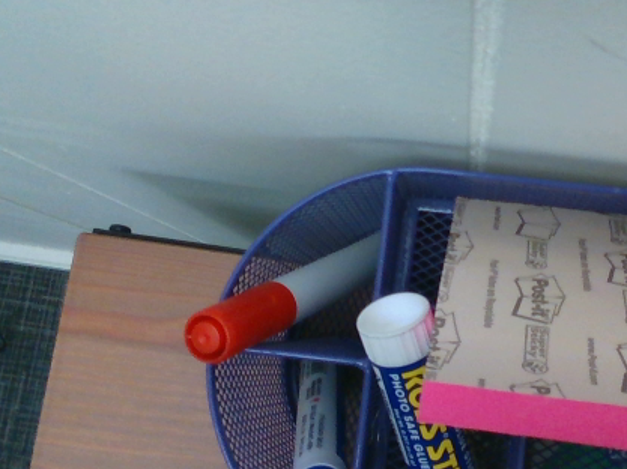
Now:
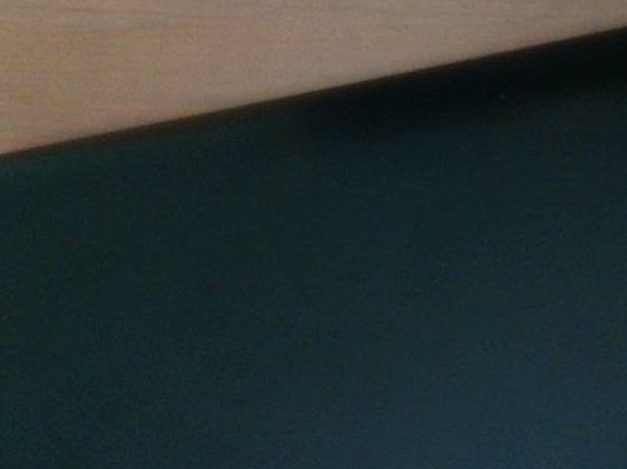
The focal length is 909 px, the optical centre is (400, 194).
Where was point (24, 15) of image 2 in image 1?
out of view
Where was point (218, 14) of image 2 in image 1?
out of view
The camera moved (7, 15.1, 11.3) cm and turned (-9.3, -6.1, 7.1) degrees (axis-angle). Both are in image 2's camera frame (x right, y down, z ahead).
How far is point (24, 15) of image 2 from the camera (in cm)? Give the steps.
Match in image 1: out of view, so can't triangulate
Estimated depth: about 27.2 cm
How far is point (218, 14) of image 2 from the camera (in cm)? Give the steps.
Match in image 1: out of view, so can't triangulate
Estimated depth: about 26.2 cm
